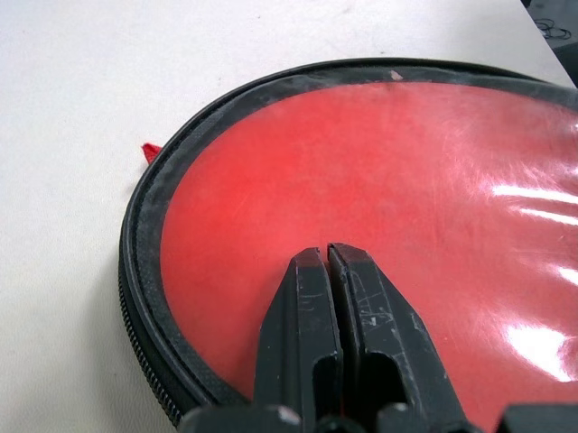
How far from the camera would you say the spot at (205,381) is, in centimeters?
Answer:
8.1 cm
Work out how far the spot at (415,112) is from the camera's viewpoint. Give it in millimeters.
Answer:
152 mm
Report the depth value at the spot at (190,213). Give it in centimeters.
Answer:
12.1 cm
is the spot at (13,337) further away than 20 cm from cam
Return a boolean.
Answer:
false
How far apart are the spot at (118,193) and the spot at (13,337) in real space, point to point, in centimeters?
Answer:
6.7 cm
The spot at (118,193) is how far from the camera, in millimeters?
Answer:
156 mm
